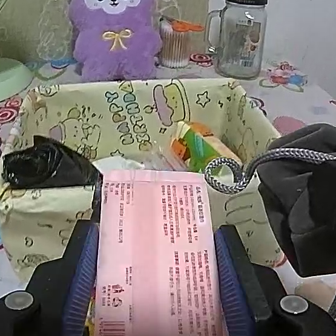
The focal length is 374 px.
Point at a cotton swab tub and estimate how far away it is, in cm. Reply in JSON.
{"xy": [177, 43], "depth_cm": 62.4}
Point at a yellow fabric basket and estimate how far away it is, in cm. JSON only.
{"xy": [40, 203], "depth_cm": 19.9}
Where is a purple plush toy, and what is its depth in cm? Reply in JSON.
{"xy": [113, 28], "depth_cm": 55.4}
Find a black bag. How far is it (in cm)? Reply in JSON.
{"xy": [46, 164], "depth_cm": 20.9}
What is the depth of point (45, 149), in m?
0.212
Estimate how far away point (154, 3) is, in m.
0.666
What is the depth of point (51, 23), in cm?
65.3
